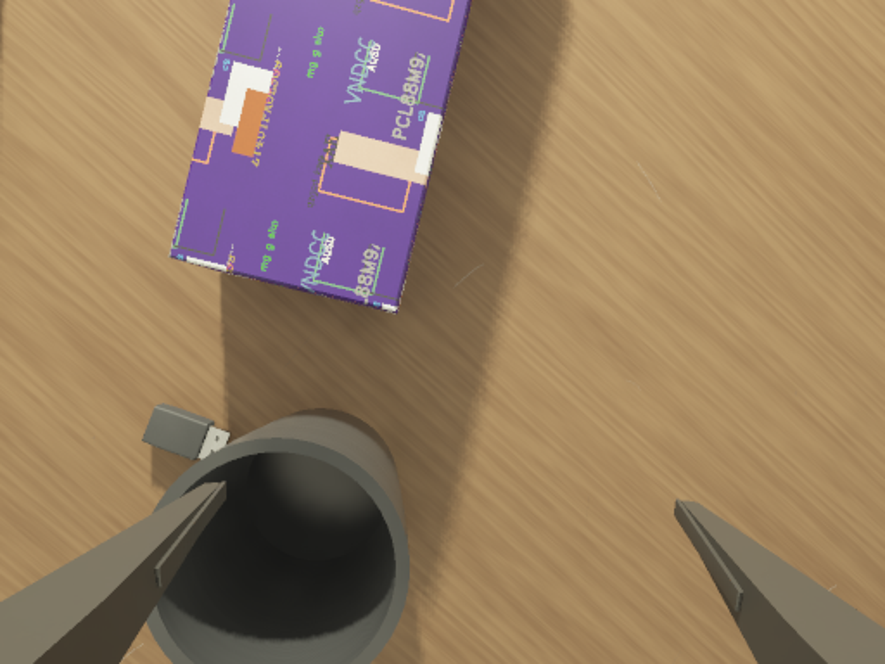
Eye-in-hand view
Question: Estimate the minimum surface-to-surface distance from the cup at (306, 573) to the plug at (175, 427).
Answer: 0.8 cm

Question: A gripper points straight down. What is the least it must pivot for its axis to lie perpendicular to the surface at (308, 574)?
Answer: 87°

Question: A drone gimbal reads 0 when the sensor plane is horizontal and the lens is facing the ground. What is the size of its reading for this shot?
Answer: 4°

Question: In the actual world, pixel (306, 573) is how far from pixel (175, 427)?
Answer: 7.9 cm

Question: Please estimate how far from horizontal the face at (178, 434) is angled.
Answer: 0°

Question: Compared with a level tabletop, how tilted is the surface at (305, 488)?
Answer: 0°

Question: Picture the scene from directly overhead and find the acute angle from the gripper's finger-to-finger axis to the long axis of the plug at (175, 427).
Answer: 19°

